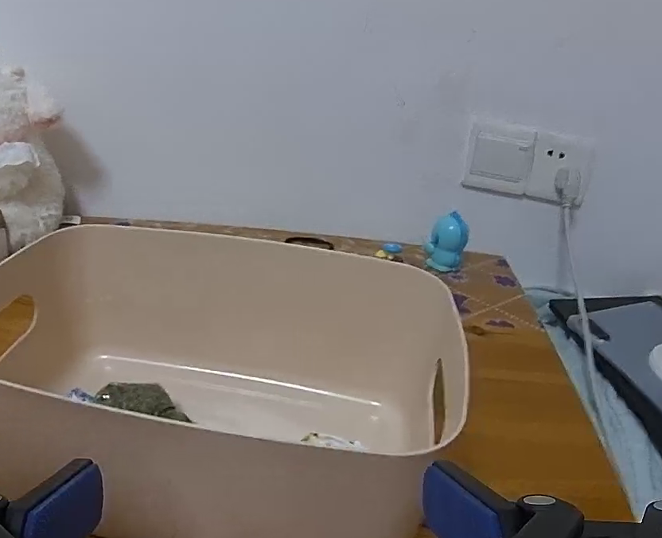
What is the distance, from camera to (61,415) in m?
0.254

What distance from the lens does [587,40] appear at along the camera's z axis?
68.7cm

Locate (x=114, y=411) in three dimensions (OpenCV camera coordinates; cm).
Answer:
(-9.6, 6.2, 24.6)

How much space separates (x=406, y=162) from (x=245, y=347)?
0.397m

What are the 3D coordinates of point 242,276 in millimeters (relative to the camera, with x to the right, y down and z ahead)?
(-67, 5, 444)

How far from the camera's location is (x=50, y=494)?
3.78 inches

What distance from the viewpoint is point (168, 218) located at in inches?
31.19

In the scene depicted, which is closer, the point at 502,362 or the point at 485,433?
the point at 485,433

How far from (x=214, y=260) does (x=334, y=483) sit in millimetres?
232

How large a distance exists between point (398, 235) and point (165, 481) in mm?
587

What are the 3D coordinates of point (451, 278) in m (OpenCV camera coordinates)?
(0.147, 0.010, 0.716)

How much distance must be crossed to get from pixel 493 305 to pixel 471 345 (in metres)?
0.107

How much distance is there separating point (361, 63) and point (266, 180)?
197mm

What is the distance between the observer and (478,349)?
57.3 cm

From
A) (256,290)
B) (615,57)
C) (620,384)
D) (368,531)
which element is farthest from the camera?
(615,57)

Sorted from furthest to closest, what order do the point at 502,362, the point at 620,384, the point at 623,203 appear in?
the point at 623,203 → the point at 620,384 → the point at 502,362

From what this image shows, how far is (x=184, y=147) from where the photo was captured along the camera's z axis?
751 millimetres

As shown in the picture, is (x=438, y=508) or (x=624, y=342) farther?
(x=624, y=342)

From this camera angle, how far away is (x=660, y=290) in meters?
0.843

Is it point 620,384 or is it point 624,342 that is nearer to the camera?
point 620,384

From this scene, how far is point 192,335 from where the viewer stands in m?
0.466

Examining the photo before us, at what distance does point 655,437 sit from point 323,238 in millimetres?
485

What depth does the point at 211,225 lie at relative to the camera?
792 mm
